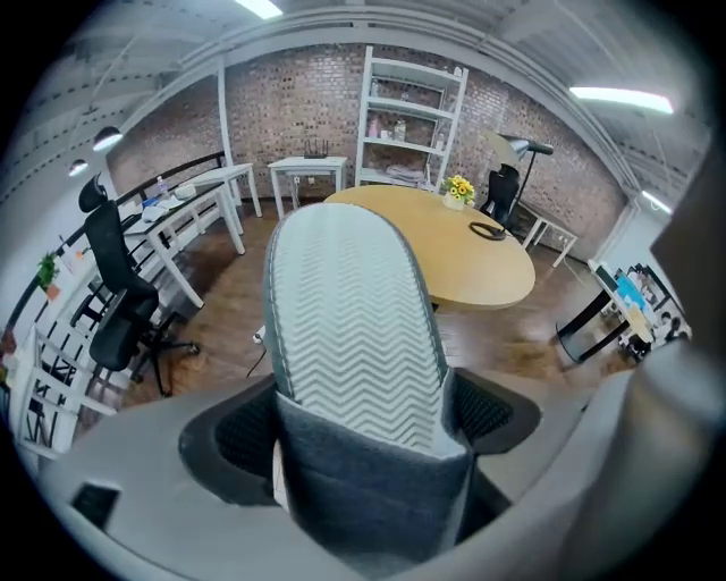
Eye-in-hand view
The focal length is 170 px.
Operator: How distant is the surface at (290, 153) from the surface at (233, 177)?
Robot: The distance of the surface at (233, 177) from the surface at (290, 153) is about 3.7 feet.
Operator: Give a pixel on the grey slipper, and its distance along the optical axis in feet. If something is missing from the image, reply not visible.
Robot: (354, 308), 0.3 feet
